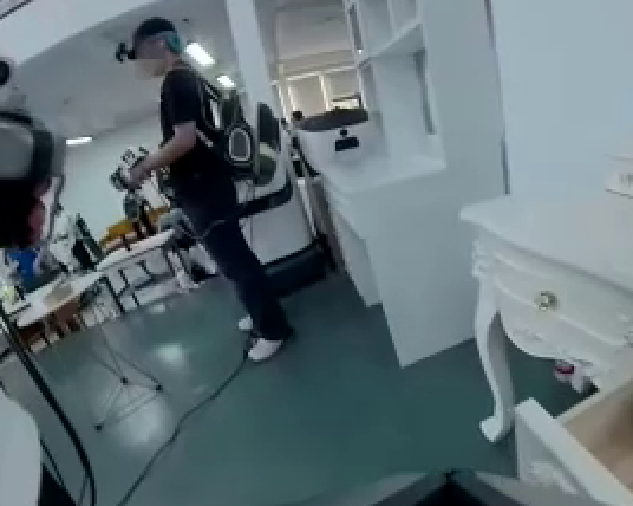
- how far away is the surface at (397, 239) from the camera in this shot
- 131.0 centimetres
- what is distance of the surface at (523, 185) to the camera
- 117.8 centimetres
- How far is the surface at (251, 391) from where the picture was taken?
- 172.9 centimetres
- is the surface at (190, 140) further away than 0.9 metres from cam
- yes
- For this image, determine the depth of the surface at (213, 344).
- 232.7 centimetres
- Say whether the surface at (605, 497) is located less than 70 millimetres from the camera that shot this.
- no
